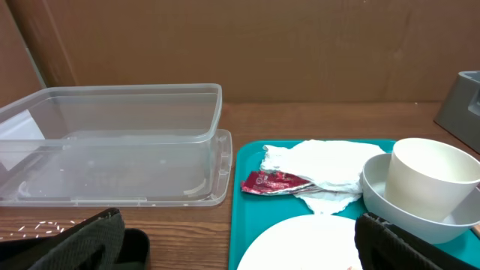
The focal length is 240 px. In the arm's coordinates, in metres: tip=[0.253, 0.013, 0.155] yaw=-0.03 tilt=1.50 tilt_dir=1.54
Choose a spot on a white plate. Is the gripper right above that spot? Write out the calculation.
White plate: pixel (307, 243)
Spot straight below the gripper: below the picture
Error right in the picture ≈ 0.072 m
Error up in the picture ≈ 0.101 m
Picture right, in the arm's axes = (cos(yaw), sin(yaw)) = (cos(-0.03), sin(-0.03)) = (1.000, -0.030)
Picture up, in the arm's axes = (-sin(yaw), cos(yaw)) = (0.030, 1.000)
Move = error right × picture right + error up × picture up = 0.072 × (1.000, -0.030) + 0.101 × (0.030, 1.000) = (0.075, 0.099) m
Target = tip + move = (0.253, 0.013) + (0.075, 0.099) = (0.328, 0.112) m
Length of the move = √(0.075² + 0.099²) = 0.124 m
Lined up (within 0.02 m)? 0.124 ≥ 0.02, so no
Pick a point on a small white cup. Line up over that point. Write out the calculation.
Small white cup: pixel (436, 190)
Spot straight below the gripper: below the picture
Error right in the picture ≈ 0.185 m
Error up in the picture ≈ 0.107 m
Picture right, in the arm's axes = (cos(yaw), sin(yaw)) = (cos(-0.03), sin(-0.03)) = (1.000, -0.030)
Picture up, in the arm's axes = (-sin(yaw), cos(yaw)) = (0.030, 1.000)
Move = error right × picture right + error up × picture up = 0.185 × (1.000, -0.030) + 0.107 × (0.030, 1.000) = (0.188, 0.101) m
Target = tip + move = (0.253, 0.013) + (0.188, 0.101) = (0.441, 0.114) m
Length of the move = √(0.188² + 0.101²) = 0.213 m
Already lined up (within 0.02 m)? 0.213 ≥ 0.02, so no
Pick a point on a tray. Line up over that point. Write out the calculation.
Tray: pixel (259, 211)
Spot straight below the gripper: below the picture
Error right in the picture ≈ 0.022 m
Error up in the picture ≈ 0.152 m
Picture right, in the arm's axes = (cos(yaw), sin(yaw)) = (cos(-0.03), sin(-0.03)) = (1.000, -0.030)
Picture up, in the arm's axes = (-sin(yaw), cos(yaw)) = (0.030, 1.000)
Move = error right × picture right + error up × picture up = 0.022 × (1.000, -0.030) + 0.152 × (0.030, 1.000) = (0.027, 0.151) m
Target = tip + move = (0.253, 0.013) + (0.027, 0.151) = (0.280, 0.164) m
Length of the move = √(0.027² + 0.151²) = 0.153 m
Already lined up (within 0.02 m)? 0.153 ≥ 0.02, so no
